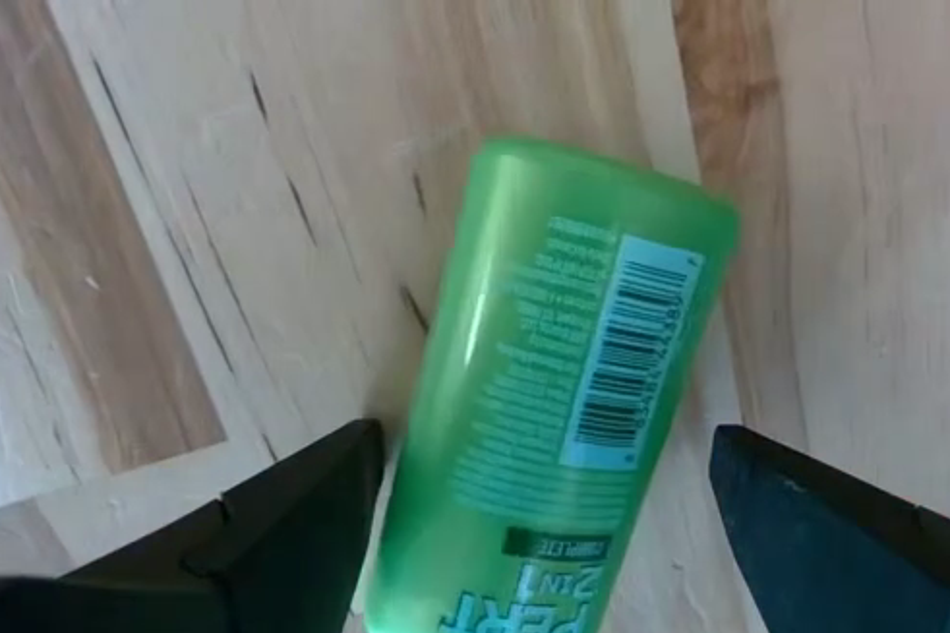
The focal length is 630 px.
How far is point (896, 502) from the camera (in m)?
0.076
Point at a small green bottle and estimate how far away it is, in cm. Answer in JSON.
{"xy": [594, 242], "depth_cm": 7.9}
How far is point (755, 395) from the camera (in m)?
0.114
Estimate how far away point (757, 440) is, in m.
0.098
